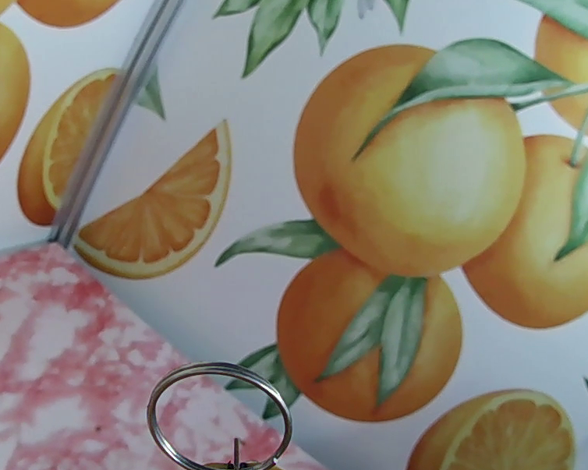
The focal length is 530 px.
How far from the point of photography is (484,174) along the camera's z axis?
0.640 meters

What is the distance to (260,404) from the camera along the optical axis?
800mm

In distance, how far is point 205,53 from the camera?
2.408 feet

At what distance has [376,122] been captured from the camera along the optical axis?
0.675 meters

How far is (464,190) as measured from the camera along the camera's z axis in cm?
65.3

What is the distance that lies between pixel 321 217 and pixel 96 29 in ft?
1.329

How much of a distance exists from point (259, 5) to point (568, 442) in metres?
0.779

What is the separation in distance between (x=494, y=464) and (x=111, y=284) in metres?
0.691

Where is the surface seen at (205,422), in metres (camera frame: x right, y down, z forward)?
(-0.115, 0.255, 0.677)

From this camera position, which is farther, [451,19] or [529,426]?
[529,426]

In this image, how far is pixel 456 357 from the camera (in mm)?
691

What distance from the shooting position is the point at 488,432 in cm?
69.1

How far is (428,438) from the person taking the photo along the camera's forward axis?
72.3 centimetres

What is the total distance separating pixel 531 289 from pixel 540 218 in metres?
0.094

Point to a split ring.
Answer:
(217, 369)

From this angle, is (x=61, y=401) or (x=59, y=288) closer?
(x=61, y=401)

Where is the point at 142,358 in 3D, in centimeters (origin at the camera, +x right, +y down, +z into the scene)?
(-21.4, 17.7, 71.9)
